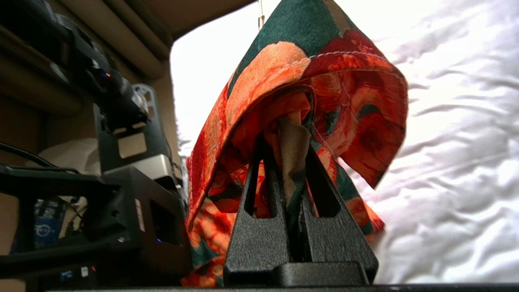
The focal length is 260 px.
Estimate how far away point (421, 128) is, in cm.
50.6
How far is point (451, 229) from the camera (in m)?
0.43
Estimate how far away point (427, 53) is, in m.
0.55
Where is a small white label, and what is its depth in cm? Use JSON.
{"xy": [138, 202], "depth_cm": 32.9}
